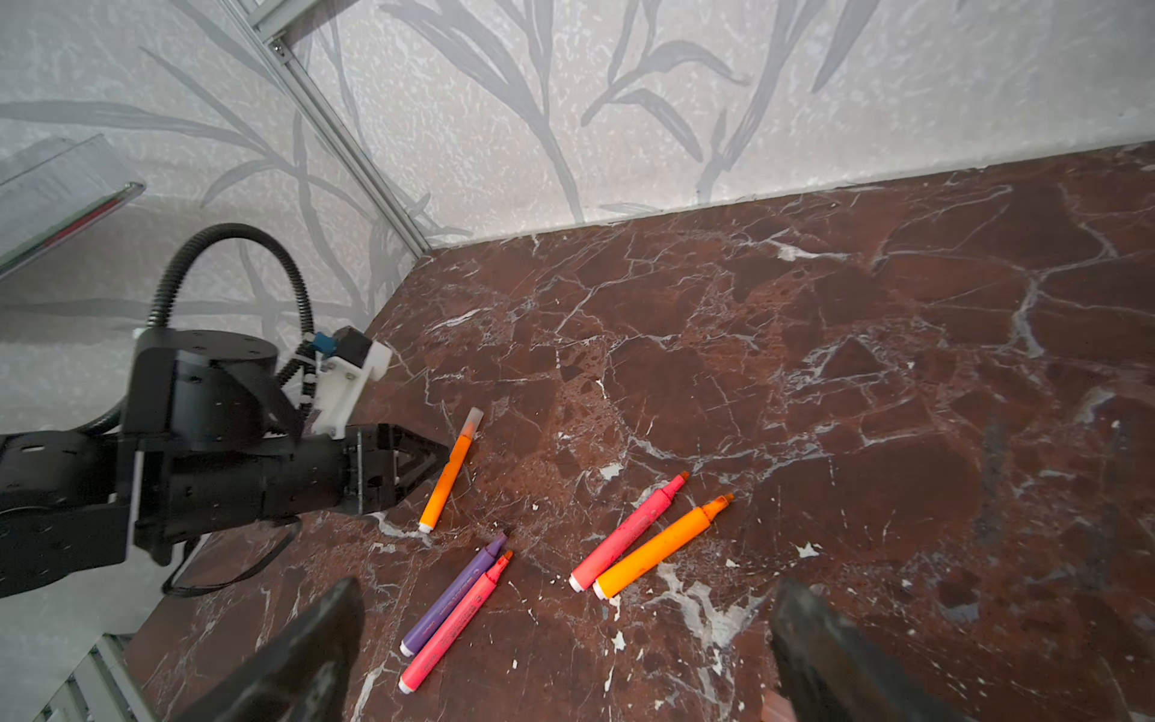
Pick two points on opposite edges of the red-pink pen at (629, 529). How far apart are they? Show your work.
True span ≈ 12.3 cm
Opposite edges: (572, 587), (688, 472)
Span in pixels = √((688 - 572)² + (587 - 472)²) = 163 px
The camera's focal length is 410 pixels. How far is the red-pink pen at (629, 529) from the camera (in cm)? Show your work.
Distance from the camera = focal length · true span / span in pixels = 410 · 12.3 / 163 = 30.9 cm
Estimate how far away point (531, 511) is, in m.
0.379
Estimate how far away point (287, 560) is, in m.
0.470
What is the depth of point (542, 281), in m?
0.600
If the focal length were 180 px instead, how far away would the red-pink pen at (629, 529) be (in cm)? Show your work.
Distance from the camera = focal length · true span / span in pixels = 180 · 12.3 / 163 = 13.6 cm
